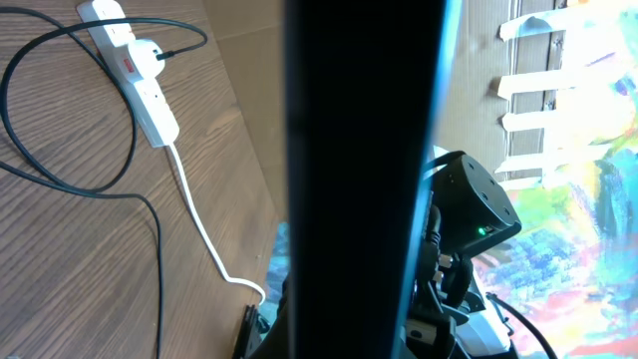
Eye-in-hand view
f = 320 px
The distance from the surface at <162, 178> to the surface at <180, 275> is 158mm.
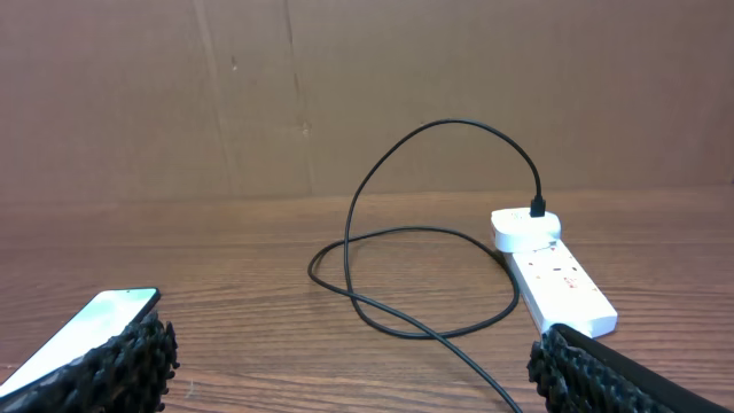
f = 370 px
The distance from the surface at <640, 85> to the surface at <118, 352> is 661mm.
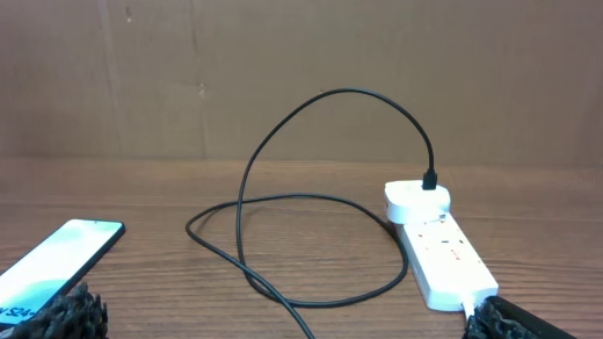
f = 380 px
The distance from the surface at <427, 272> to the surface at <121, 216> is 370mm.
